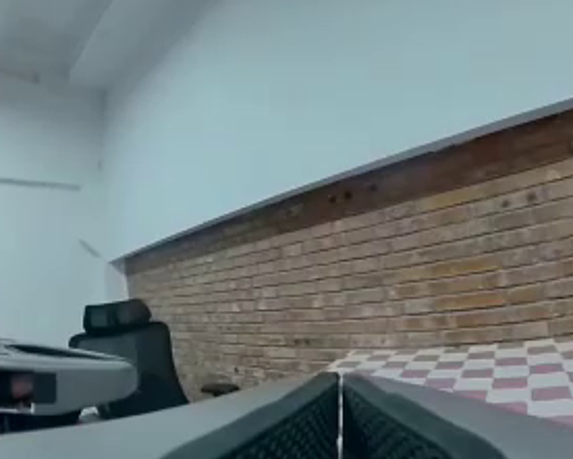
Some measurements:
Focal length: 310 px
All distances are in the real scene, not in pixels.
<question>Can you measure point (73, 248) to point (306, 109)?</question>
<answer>251 cm</answer>
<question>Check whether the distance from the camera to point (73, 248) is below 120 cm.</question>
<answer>no</answer>
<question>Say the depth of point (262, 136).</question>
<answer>136 cm</answer>
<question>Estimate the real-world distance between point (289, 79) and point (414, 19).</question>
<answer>56 cm</answer>
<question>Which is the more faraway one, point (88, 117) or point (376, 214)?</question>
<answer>point (88, 117)</answer>
